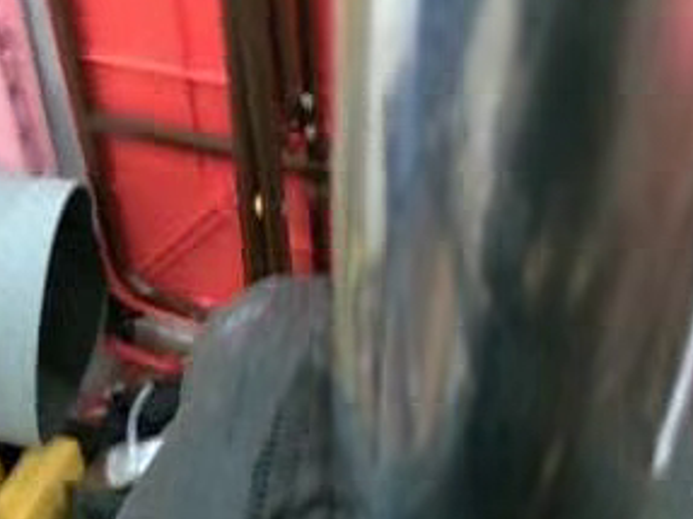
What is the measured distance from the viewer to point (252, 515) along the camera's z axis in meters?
0.064

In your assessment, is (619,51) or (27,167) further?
(27,167)

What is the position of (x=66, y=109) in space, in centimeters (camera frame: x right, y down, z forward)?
(-28.8, -15.4, 98.7)

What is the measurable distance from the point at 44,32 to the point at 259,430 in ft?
3.150

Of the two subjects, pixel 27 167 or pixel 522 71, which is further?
pixel 27 167

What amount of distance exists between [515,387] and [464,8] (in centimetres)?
2.4

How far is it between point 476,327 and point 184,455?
2.3cm

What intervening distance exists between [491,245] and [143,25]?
2.698 ft

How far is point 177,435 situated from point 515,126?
3.4 centimetres

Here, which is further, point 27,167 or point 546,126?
point 27,167

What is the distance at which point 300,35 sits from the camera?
29.19 inches

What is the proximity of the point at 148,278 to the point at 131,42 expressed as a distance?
27.7 centimetres

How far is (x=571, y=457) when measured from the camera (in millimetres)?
63

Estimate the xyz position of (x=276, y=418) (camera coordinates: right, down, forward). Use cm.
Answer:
(-0.5, 1.1, 6.9)

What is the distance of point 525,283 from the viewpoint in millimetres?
59

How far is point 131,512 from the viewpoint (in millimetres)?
67

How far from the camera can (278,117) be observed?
2.515 feet

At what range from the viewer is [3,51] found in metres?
0.937

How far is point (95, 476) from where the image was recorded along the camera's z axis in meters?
1.102

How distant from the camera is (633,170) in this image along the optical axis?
0.179 ft

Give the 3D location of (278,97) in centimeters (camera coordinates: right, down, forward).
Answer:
(-5.3, -12.7, 76.0)
